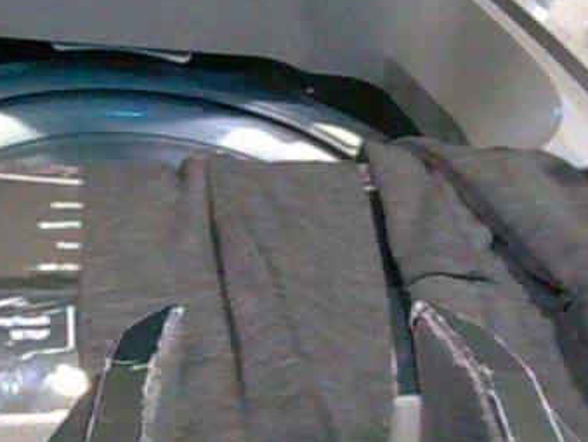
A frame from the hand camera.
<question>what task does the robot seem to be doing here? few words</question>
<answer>Handling laundry, likely at a washer</answer>
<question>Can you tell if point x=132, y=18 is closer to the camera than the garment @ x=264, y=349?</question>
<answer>nope</answer>
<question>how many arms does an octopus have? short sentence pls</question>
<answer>An octopus has eight arms.</answer>
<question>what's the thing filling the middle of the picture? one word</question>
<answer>Fabric</answer>
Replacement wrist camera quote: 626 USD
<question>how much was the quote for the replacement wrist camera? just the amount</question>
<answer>626 USD</answer>
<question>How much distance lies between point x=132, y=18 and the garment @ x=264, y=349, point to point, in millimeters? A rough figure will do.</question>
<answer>around 339 millimetres</answer>
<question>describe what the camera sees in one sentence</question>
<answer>Two gripper fingers reach in from the bottom edge toward dark grey fabric draped in front of a shiny curved rim, which looks like part of a washing machine.</answer>
